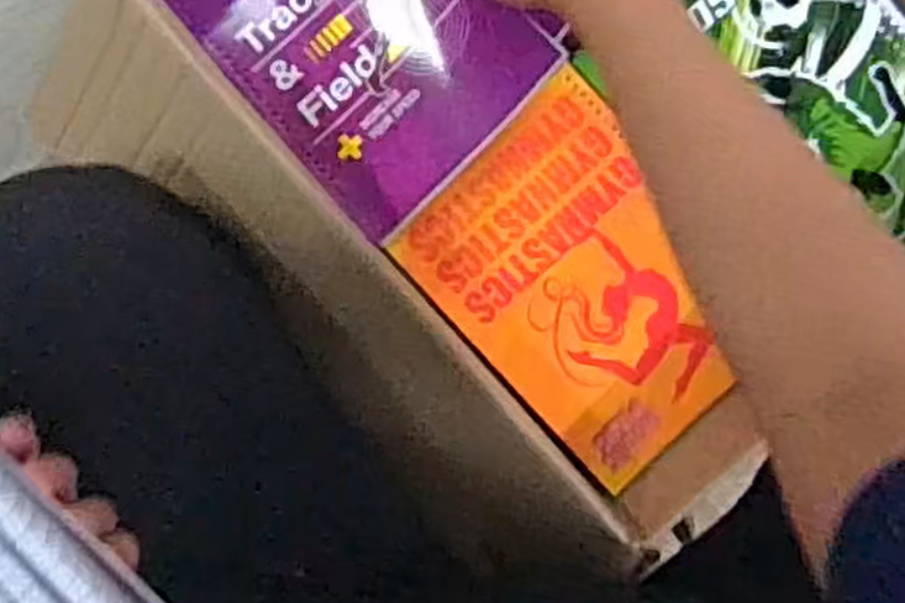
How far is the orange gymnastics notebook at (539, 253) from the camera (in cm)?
53.1
